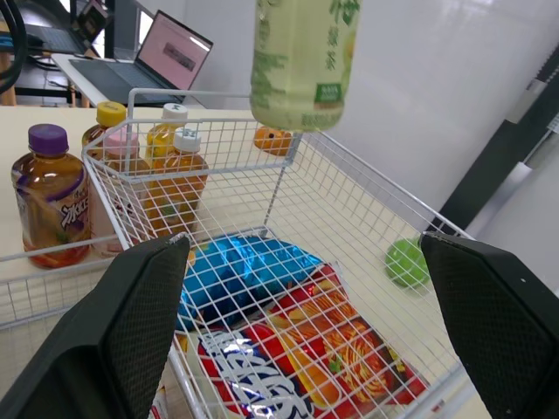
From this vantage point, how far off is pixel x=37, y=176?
About 304 millimetres
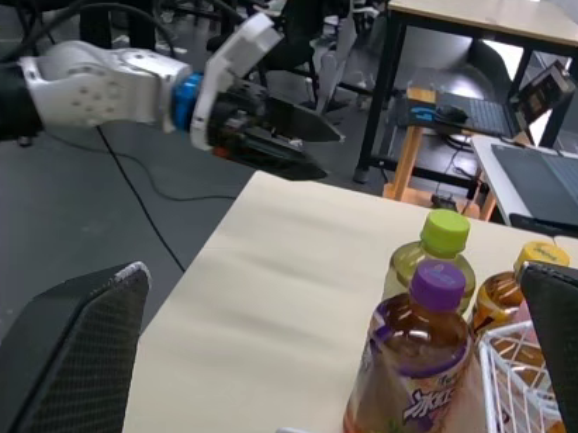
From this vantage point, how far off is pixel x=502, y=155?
About 1223 millimetres
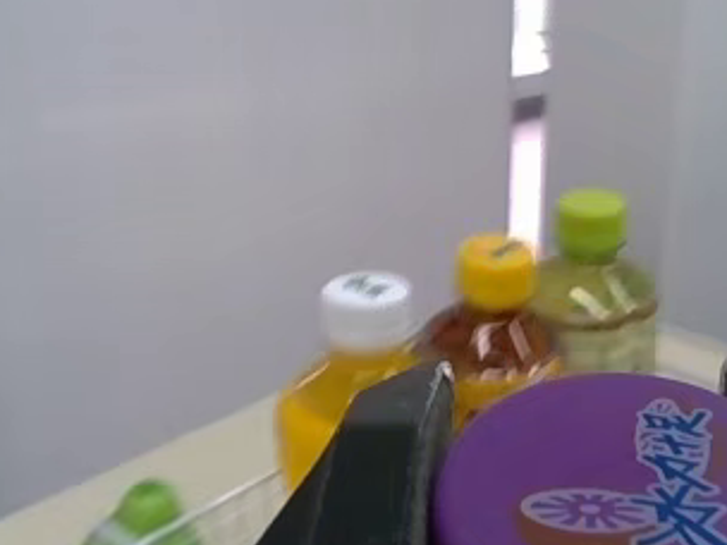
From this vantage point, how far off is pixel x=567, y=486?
About 72 millimetres
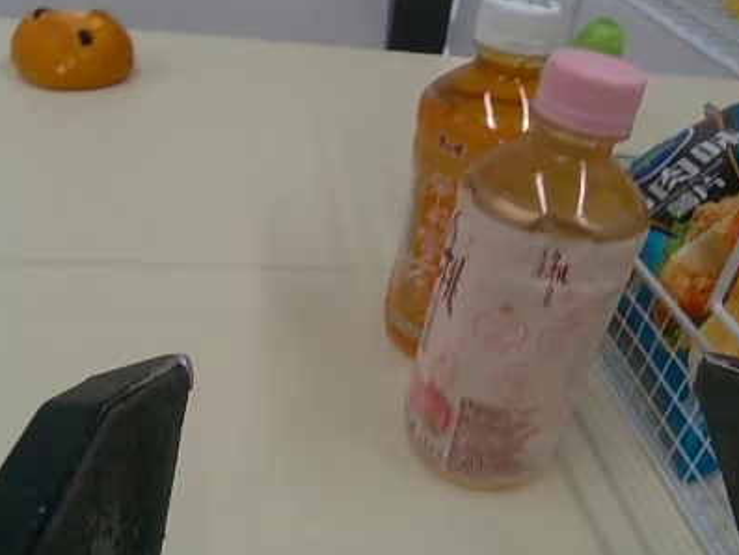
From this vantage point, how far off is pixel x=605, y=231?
About 218 millimetres
